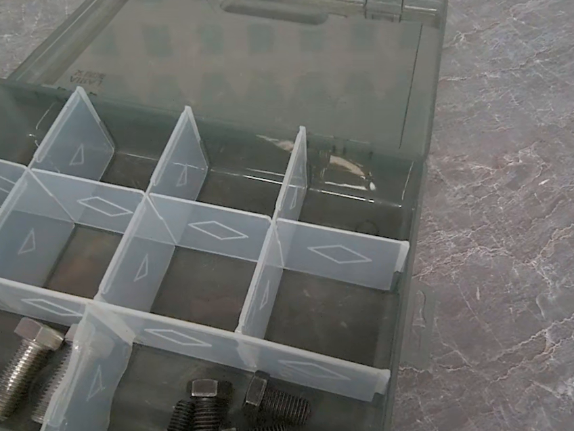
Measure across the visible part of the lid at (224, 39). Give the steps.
Real size: about 30.6 cm
Endpoints: (73, 13), (437, 78)
Apparent size = sqrt((437 - 73)^2 + (78 - 13)^2) = 370 px
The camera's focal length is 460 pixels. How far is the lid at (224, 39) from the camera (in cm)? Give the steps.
Distance from the camera = focal length * real size / apparent size = 460 * 30.6 / 370 = 38.0 cm
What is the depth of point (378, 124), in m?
0.342
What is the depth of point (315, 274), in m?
0.283
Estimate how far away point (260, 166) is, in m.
0.311
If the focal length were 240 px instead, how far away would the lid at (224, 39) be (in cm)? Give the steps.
Distance from the camera = focal length * real size / apparent size = 240 * 30.6 / 370 = 19.8 cm
